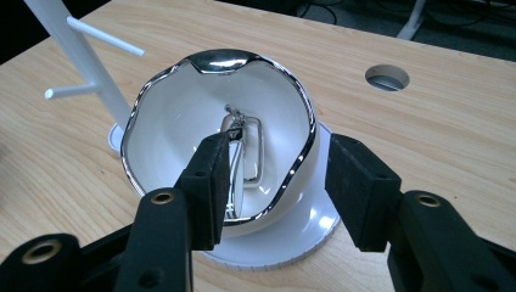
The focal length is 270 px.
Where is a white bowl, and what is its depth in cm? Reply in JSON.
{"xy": [226, 69], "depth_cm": 16.8}
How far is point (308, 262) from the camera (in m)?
0.20
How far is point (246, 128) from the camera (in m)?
0.23
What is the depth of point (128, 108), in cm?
26.3
